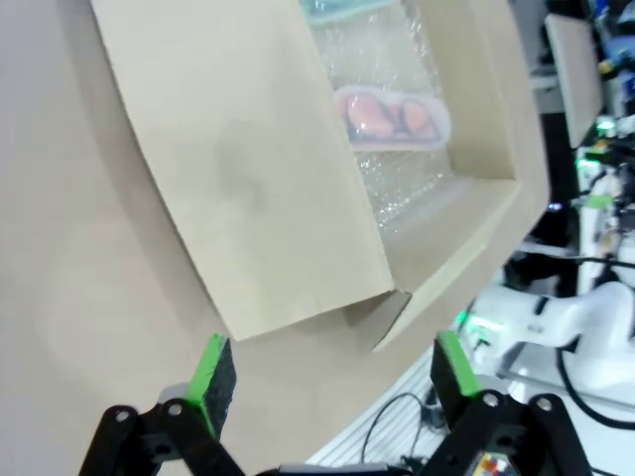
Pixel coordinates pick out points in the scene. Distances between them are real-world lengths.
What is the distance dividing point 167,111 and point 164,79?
0.021 meters

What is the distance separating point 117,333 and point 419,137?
34.7 cm

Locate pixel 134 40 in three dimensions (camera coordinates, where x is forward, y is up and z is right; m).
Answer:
(0.187, 0.133, -0.119)

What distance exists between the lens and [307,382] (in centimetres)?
35.4

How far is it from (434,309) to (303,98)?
1.174 ft

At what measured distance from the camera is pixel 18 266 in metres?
0.191

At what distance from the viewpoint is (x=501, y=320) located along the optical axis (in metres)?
0.768

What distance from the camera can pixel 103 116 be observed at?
0.217m

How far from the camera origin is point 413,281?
27.8 cm

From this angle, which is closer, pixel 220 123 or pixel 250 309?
pixel 220 123

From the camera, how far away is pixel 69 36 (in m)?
0.189

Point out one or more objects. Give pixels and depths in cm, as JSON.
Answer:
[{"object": "pink case", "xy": [389, 117], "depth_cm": 34.3}]

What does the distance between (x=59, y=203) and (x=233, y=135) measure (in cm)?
13.5

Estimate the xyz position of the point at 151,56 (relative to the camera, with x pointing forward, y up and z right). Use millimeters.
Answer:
(192, 121, -107)

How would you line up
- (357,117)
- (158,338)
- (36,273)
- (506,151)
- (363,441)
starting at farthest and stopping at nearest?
(363,441) → (506,151) → (357,117) → (158,338) → (36,273)

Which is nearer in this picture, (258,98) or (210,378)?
(210,378)

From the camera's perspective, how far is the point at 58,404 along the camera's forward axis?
0.687 feet

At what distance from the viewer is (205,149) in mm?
218
